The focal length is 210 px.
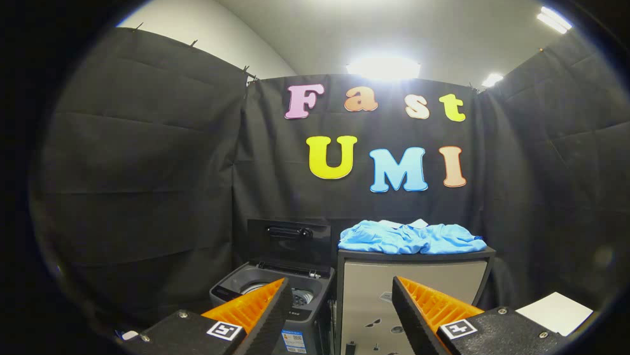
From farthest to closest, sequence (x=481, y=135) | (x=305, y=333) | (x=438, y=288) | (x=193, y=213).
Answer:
(x=481, y=135) → (x=193, y=213) → (x=305, y=333) → (x=438, y=288)

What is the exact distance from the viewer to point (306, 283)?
691 millimetres

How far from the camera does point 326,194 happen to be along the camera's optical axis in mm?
1286

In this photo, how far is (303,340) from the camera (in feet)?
1.434

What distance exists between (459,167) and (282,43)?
269.0cm

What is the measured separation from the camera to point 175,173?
0.905 m

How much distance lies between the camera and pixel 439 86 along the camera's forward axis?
4.107 ft

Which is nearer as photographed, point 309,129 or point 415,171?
point 415,171

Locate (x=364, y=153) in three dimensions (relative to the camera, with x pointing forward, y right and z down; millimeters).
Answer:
(1285, 311, -174)

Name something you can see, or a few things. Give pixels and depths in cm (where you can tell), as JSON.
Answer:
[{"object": "cabinet", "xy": [373, 313], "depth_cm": 42.6}, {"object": "washing machine", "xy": [315, 338], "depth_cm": 46.0}, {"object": "blue clothes", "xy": [411, 238]}, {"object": "white sheet", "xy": [556, 313]}]

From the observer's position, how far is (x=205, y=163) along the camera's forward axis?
108.6 centimetres

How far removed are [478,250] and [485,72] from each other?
3476 mm

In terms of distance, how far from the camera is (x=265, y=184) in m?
1.280

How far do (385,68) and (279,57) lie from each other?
158.7 centimetres

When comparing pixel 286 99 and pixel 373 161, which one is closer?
pixel 373 161

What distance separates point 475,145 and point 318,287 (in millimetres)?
1354

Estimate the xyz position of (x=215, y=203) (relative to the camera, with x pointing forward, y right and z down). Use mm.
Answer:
(1118, -590, 160)

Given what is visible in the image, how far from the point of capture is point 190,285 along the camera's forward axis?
2.844 feet
